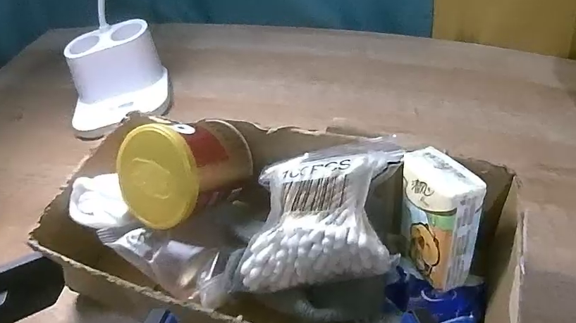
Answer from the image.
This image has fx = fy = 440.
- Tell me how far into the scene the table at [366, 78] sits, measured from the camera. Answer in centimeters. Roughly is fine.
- About 41 centimeters from the camera.
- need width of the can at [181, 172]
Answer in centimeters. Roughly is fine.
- It measures about 5 centimeters.
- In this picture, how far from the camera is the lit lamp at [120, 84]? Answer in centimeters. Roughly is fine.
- About 40 centimeters.
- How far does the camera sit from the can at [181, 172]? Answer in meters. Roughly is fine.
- Estimated at 0.21 meters.
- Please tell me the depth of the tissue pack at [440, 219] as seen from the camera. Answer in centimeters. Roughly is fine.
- 20 centimeters or so.
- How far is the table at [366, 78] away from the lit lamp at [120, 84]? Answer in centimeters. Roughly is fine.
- It's about 25 centimeters.
